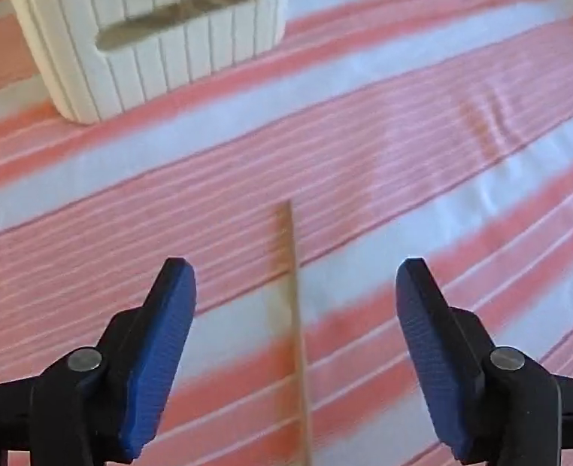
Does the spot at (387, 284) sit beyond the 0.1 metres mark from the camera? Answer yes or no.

yes

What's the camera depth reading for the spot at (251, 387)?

0.201 metres

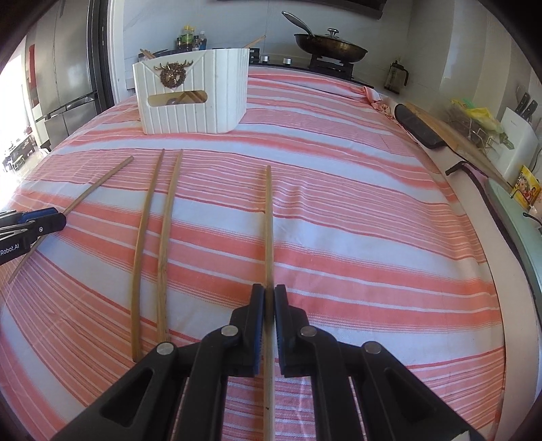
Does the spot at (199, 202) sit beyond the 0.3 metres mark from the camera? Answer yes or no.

no

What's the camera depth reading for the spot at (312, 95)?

0.465 metres

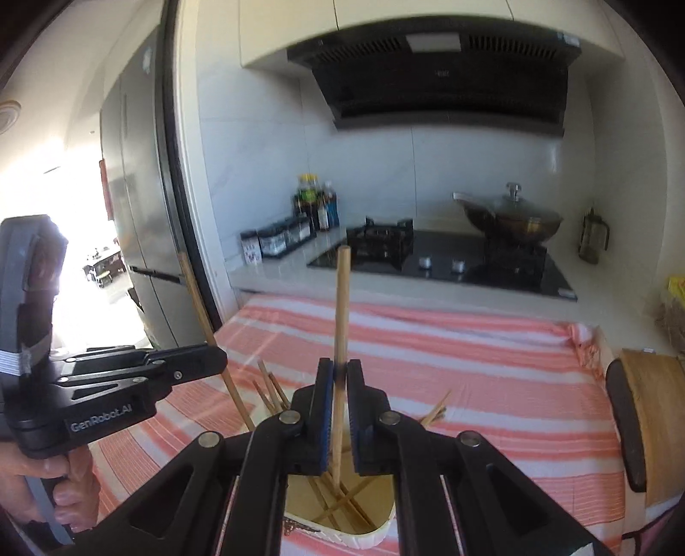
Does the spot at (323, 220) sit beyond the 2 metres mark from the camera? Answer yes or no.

no

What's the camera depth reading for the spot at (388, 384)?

0.415 metres

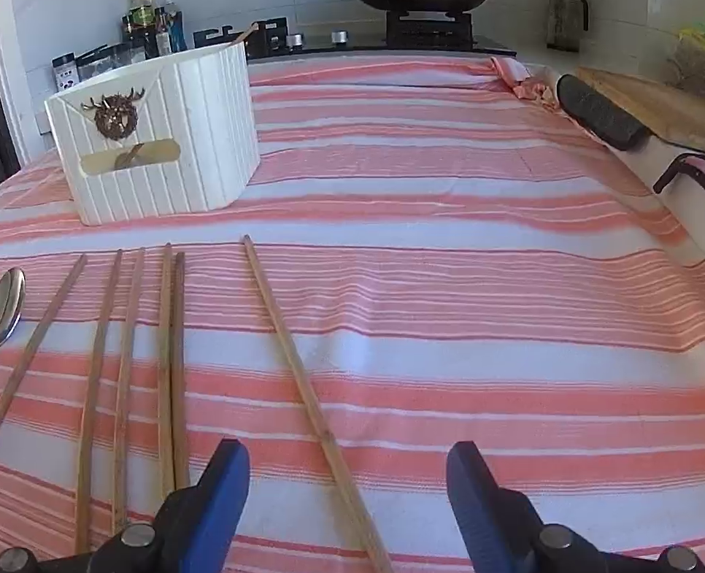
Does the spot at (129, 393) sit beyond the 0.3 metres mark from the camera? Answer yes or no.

no

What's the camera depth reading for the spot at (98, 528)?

0.135 metres

